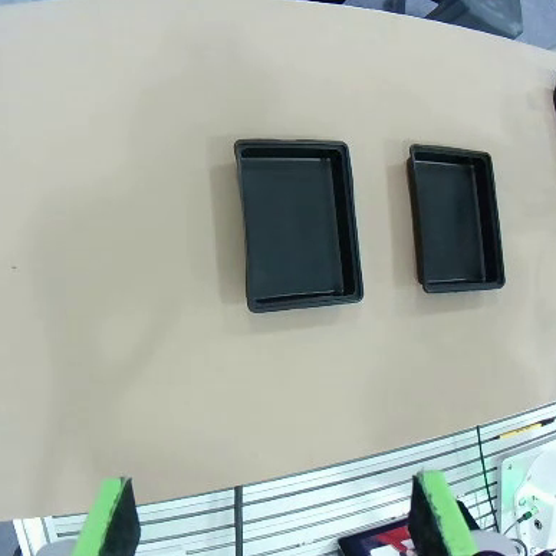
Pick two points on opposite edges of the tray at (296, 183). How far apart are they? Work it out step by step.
Actual size: about 12.7 cm
Edges: (245, 226), (353, 217)
Size in the image = sqrt((353 - 245)^2 + (226 - 217)^2) = 108 px
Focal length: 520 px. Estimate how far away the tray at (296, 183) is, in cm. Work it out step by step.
Distance = focal length * actual size / size in the image = 520 * 12.7 / 108 = 61.1 cm
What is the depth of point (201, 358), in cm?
56.5
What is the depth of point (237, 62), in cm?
56.3
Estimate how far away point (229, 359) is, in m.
0.575
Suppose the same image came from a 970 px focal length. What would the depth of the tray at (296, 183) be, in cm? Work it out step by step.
Distance = focal length * actual size / size in the image = 970 * 12.7 / 108 = 114.1 cm
